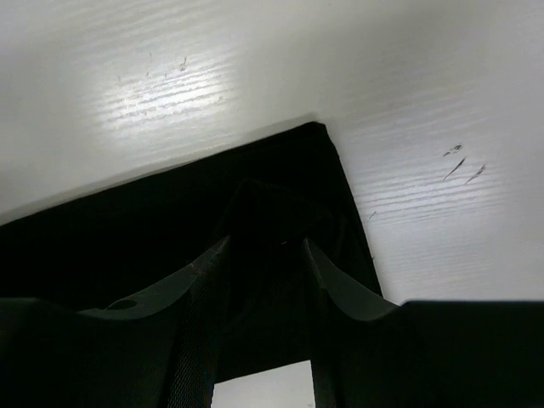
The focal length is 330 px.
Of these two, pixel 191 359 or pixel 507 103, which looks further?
pixel 507 103

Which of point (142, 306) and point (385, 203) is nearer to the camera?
point (142, 306)

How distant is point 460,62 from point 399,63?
3.1cm

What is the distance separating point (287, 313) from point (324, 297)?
6.11 inches

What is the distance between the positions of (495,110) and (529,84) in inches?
0.75

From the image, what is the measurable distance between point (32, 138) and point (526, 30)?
0.270 metres

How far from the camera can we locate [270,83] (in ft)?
0.577

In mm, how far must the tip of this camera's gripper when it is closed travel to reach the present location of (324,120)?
79

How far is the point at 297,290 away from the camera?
222 mm

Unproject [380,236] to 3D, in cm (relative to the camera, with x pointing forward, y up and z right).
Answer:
(21.8, -2.3, 6.6)

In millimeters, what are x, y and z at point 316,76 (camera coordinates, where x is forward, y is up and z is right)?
(174, 66, 19)

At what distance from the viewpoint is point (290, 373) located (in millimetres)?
276

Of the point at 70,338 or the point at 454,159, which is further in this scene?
the point at 454,159

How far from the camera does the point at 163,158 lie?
0.194 meters

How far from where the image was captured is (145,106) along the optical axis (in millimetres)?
181

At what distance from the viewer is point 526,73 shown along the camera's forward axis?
173 mm

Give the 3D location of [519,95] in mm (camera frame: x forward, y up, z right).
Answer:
(178, 57, 130)

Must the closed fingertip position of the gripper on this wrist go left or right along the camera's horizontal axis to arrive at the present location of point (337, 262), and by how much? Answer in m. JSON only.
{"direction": "right", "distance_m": 0.043}

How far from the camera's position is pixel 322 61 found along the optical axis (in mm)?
171

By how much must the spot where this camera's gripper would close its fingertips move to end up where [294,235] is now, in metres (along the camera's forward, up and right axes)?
(0.055, -0.002, 0.015)

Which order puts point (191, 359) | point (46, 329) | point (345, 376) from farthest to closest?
point (191, 359) > point (345, 376) > point (46, 329)

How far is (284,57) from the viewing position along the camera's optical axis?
0.558 feet

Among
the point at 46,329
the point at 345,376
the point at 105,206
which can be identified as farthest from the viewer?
the point at 105,206

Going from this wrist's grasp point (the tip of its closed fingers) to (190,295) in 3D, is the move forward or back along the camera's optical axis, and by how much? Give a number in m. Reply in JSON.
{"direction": "back", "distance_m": 0.065}

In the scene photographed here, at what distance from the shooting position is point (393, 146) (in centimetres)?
19.1

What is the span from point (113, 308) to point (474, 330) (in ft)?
0.230

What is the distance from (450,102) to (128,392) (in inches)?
7.53
